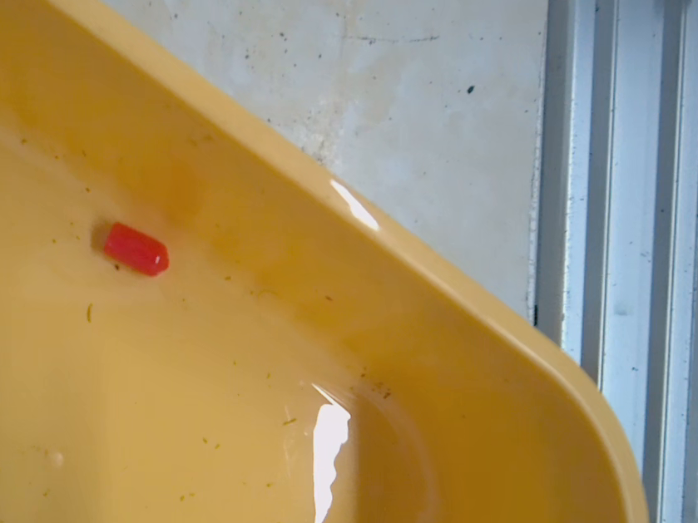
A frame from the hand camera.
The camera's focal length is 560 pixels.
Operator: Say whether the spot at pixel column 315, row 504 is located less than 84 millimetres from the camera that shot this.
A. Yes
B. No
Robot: B. No
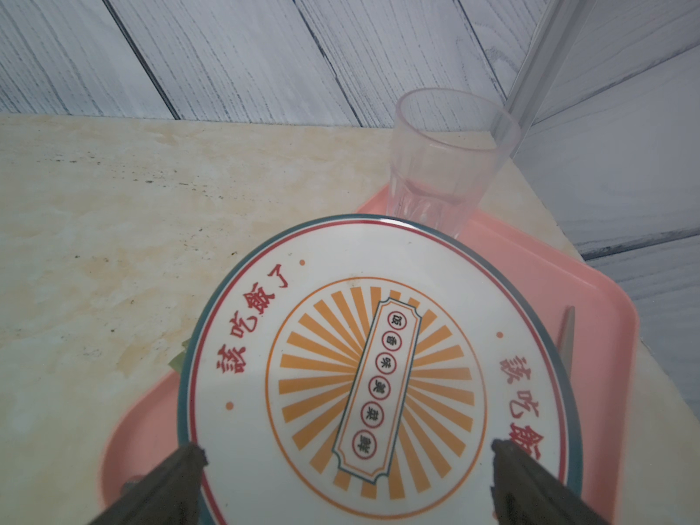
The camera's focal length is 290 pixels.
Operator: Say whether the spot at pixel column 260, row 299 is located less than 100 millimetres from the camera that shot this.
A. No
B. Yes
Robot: A. No
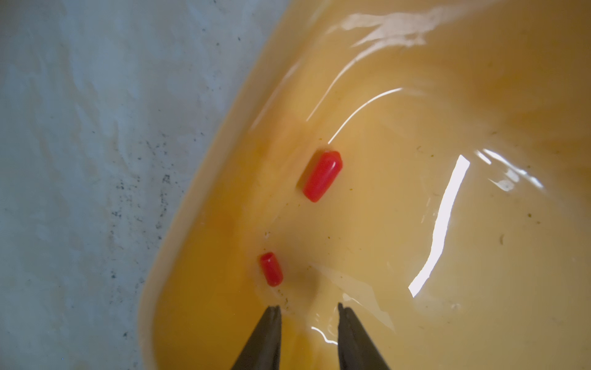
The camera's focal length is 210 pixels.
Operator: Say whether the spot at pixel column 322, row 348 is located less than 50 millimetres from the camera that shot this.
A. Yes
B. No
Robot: B. No
